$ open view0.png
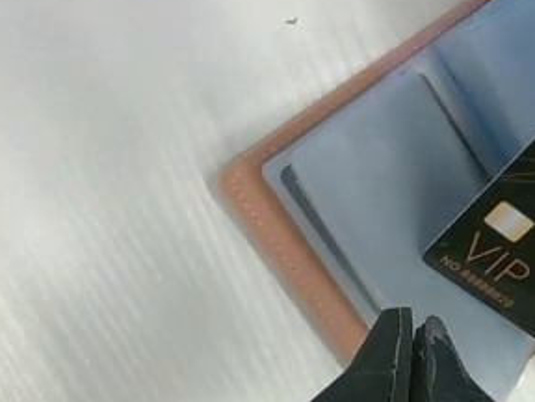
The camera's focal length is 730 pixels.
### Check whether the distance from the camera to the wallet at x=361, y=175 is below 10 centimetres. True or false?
False.

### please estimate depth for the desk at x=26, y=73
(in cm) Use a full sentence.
From where the picture was taken, the desk at x=26, y=73 is about 20.1 centimetres away.

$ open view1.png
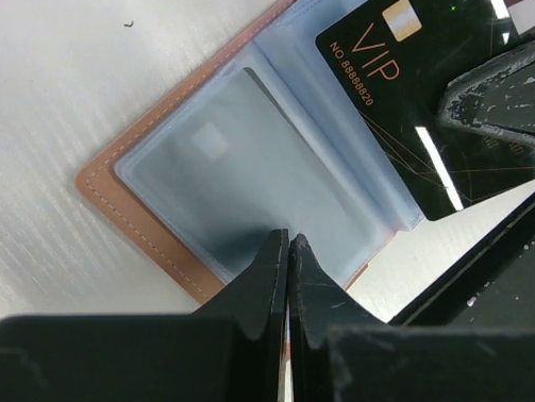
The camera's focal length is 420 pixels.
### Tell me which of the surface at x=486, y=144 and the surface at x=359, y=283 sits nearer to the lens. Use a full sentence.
Checking the surface at x=486, y=144 against the surface at x=359, y=283, the one with less depth is the surface at x=486, y=144.

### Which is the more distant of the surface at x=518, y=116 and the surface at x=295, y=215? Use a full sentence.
For the surface at x=518, y=116 versus the surface at x=295, y=215, the deeper object is the surface at x=295, y=215.

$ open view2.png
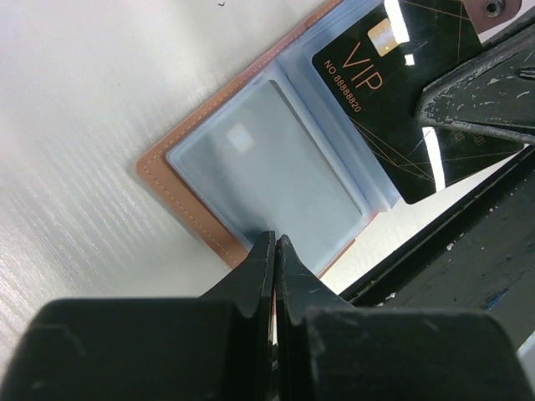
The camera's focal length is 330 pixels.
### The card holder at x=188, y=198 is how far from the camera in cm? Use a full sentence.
Relative to the camera, the card holder at x=188, y=198 sits at a depth of 13.9 centimetres.

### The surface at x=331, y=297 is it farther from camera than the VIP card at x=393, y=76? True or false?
False.

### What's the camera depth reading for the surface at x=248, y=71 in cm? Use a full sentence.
Along the camera's viewing axis, the surface at x=248, y=71 is 14.4 centimetres out.

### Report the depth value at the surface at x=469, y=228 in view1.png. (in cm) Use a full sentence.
The surface at x=469, y=228 in view1.png has a depth from the camera of 20.2 centimetres.

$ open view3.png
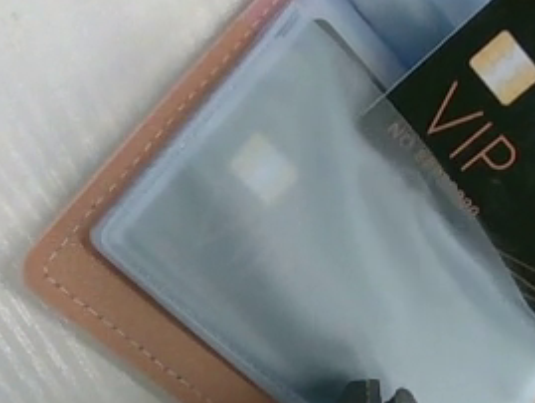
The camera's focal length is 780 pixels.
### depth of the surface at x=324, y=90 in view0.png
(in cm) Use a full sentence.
The surface at x=324, y=90 in view0.png lies at roughly 21.4 centimetres from the camera.

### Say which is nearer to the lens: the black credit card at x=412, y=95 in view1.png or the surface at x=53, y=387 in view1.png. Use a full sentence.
Of the black credit card at x=412, y=95 in view1.png and the surface at x=53, y=387 in view1.png, the lower depth value goes to the surface at x=53, y=387 in view1.png.

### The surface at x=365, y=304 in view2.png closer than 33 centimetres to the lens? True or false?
True.

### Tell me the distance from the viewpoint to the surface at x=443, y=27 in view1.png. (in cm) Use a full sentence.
The distance from the camera to the surface at x=443, y=27 in view1.png is 12.5 centimetres.

